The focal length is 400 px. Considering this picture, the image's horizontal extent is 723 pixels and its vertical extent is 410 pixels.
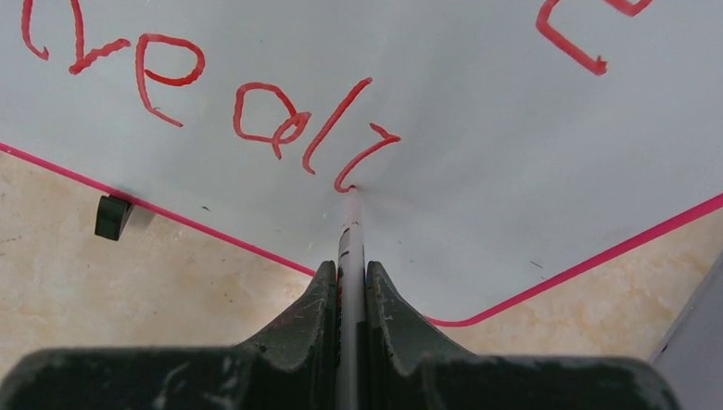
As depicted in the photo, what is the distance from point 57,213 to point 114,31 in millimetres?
163

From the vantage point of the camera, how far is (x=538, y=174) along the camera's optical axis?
158 millimetres

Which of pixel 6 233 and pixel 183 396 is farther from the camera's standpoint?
pixel 6 233

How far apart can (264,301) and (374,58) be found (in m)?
0.203

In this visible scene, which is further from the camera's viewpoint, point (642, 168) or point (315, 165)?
point (315, 165)

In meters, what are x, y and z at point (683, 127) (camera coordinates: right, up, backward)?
(0.107, 0.026, -0.130)

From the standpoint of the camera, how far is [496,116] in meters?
0.143

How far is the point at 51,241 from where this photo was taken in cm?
25.7

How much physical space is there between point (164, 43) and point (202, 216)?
0.109 meters

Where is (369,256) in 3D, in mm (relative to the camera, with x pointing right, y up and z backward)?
(5, -29, -228)

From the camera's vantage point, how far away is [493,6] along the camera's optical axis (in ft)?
0.381

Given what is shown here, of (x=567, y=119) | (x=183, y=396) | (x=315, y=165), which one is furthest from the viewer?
(x=315, y=165)

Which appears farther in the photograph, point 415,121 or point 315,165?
point 315,165

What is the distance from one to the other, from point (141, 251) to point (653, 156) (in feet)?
0.936

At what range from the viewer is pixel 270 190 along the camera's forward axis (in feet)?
0.665

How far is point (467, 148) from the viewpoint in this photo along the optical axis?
0.513ft

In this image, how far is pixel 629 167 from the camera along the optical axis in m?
0.146

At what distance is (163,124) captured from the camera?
183 mm

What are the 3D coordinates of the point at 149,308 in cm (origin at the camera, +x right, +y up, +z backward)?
(-14.5, -7.1, -27.3)

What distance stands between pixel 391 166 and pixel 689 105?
104 mm

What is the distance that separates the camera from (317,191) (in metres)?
0.195

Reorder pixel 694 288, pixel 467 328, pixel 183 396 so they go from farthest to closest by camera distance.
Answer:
pixel 694 288, pixel 467 328, pixel 183 396

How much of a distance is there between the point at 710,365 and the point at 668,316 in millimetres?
63
